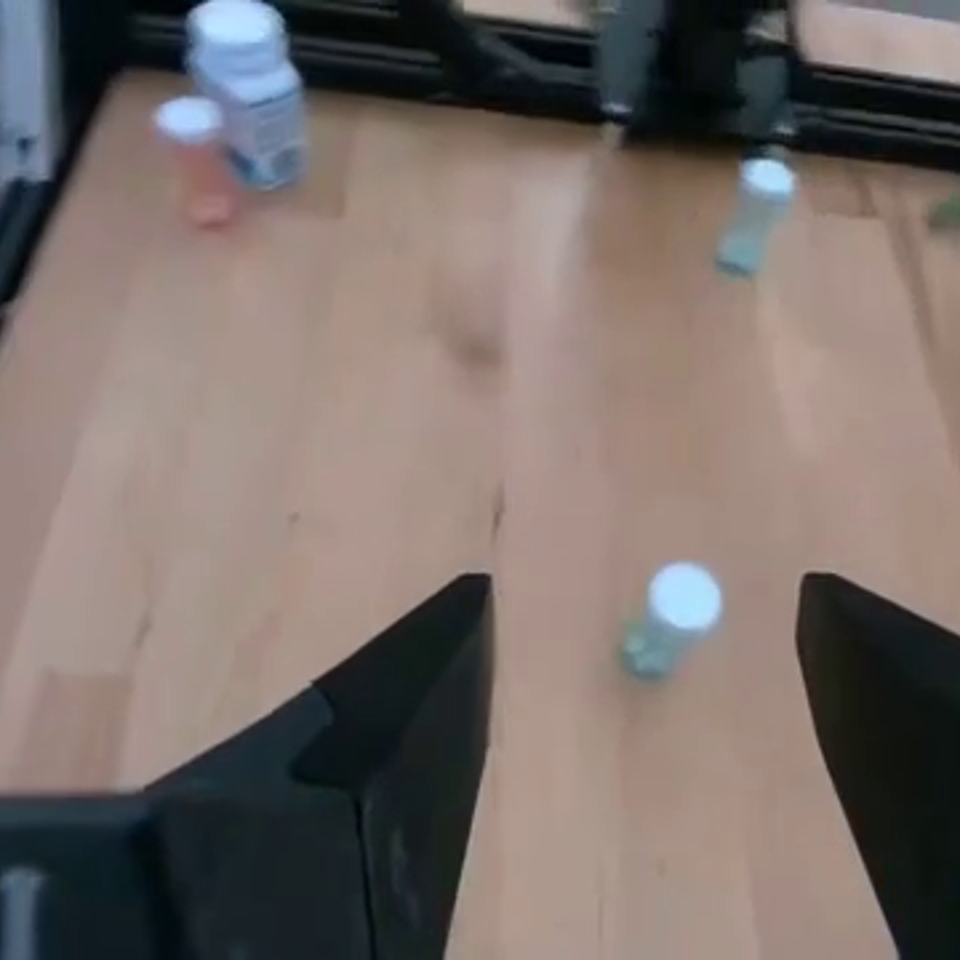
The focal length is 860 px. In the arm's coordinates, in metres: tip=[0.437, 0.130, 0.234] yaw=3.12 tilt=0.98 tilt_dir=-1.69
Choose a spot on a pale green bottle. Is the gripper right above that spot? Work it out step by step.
Pale green bottle: pixel (665, 620)
Spot straight below the gripper: (506, 914)
Gap right in the picture ≈ 0.049 m
Gap up in the picture ≈ 0.088 m
Picture right, in the arm's axes = (cos(yaw), sin(yaw)) = (cos(3.12), sin(3.12)) = (-1.000, 0.022)
Picture up, in the arm's axes = (-sin(yaw), cos(yaw)) = (-0.022, -1.000)
Move = gap right × picture right + gap up × picture up = 0.049 × (-1.000, 0.022) + 0.088 × (-0.022, -1.000) = (-0.051, -0.087) m
New position = tip + move = (0.437, 0.130) + (-0.051, -0.087) = (0.386, 0.043) m
Length of the move = √((-0.051)² + (-0.087)²) = 0.101 m
Lined up (within 0.02 m)? 0.101 ≥ 0.02, so no
